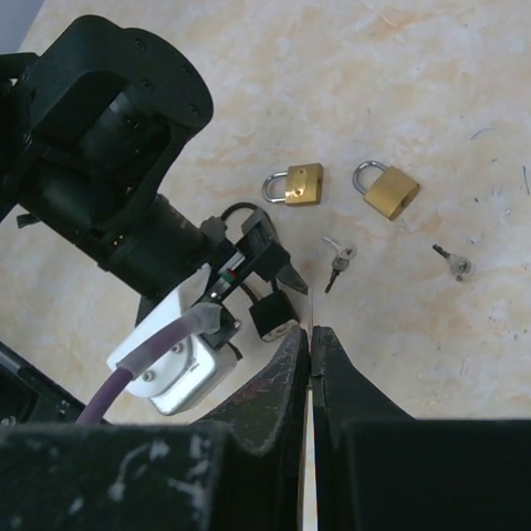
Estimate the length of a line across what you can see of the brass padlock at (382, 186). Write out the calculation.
Real size ≈ 3.5 cm
Edge pixels: (369, 203), (396, 169)
Size in pixels = sqrt((396 - 369)^2 + (203 - 169)^2) = 43 px
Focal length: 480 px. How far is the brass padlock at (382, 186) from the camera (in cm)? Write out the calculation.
Depth = focal length * real size / size in pixels = 480 * 3.5 / 43 = 39.1 cm
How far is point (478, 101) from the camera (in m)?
0.395
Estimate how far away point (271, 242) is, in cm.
27.8
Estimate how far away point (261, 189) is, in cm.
45.5
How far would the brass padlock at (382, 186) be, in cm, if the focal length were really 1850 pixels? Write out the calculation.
Depth = focal length * real size / size in pixels = 1850 * 3.5 / 43 = 150.6 cm
